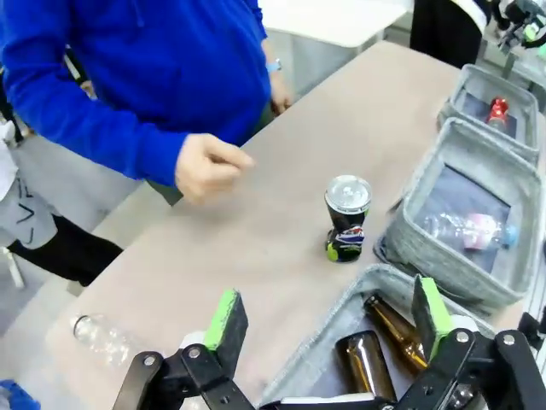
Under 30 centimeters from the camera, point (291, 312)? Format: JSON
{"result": false}
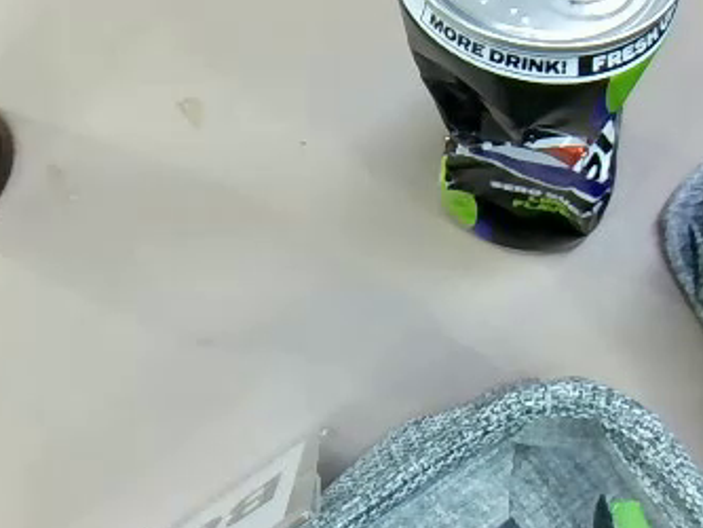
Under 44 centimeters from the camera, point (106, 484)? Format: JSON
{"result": true}
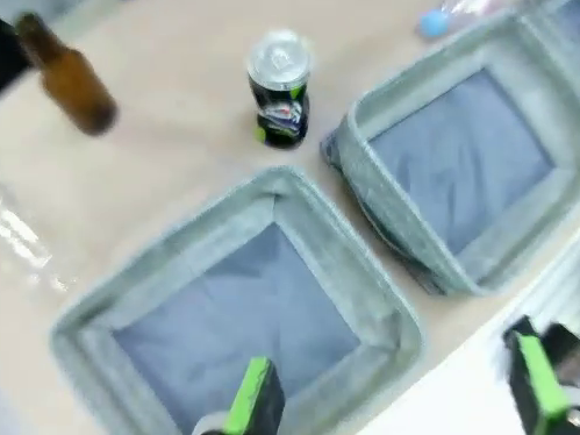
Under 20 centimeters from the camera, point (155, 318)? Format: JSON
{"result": false}
